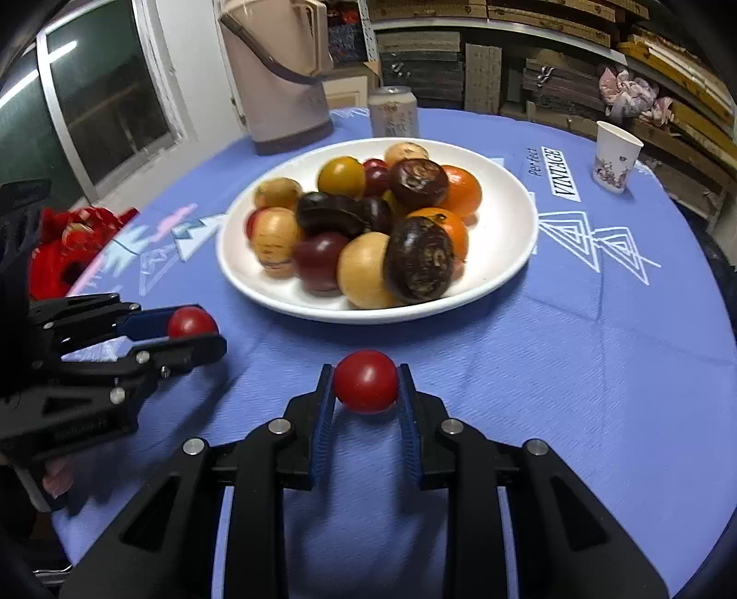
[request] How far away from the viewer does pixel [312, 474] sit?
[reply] Depth: 6.6 cm.
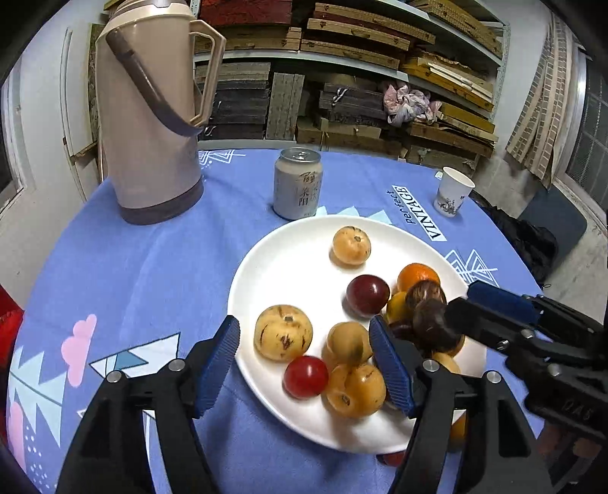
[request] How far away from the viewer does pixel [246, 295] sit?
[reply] Depth: 19.6 cm.
